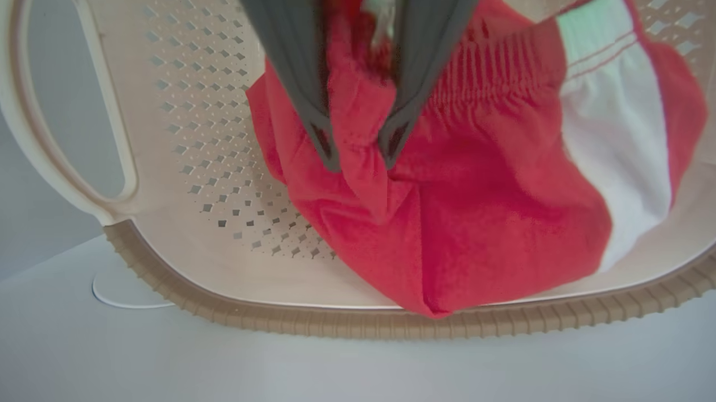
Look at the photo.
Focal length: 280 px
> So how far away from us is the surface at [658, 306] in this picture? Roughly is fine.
~13 cm.
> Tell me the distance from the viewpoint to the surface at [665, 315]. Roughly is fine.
~13 cm.
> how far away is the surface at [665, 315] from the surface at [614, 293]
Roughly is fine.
~3 cm.
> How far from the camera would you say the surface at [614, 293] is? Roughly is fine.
~14 cm.
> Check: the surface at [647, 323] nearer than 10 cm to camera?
No.
